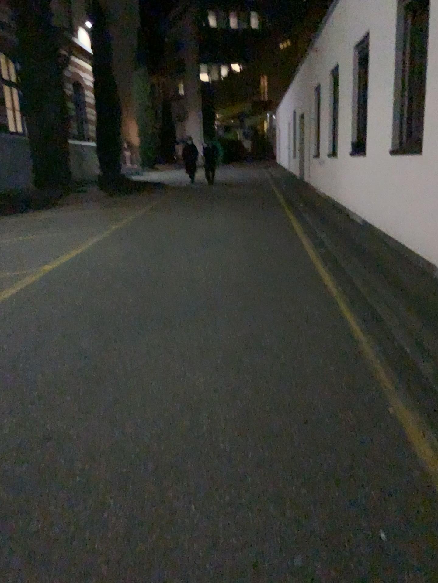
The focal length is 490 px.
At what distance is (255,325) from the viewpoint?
13.1 feet

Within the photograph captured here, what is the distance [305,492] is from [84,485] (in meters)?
0.95

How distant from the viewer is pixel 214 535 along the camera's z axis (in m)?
1.82

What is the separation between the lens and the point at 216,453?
2318 millimetres

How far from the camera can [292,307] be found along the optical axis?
438 centimetres

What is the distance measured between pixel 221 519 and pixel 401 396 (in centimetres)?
142

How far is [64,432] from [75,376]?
67 cm

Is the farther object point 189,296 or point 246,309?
point 189,296

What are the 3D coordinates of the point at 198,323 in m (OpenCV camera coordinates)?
(-0.16, 0.32, 4.05)

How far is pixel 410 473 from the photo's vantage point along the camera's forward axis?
2.15m

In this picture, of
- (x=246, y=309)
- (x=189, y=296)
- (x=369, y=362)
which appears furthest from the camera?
(x=189, y=296)

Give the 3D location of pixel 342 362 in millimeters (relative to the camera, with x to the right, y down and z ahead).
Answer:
(834, 518, 3273)

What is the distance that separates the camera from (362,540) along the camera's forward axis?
179 centimetres

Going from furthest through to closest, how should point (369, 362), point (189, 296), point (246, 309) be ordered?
point (189, 296)
point (246, 309)
point (369, 362)

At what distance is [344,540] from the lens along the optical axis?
1790 millimetres

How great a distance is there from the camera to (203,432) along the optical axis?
2.48 m

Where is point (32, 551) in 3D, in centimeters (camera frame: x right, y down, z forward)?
(-67, 96, 176)

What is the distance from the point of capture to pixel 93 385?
3016mm

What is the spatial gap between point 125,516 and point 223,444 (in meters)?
0.63

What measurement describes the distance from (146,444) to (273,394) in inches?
33.2

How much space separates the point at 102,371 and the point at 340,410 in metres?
1.53
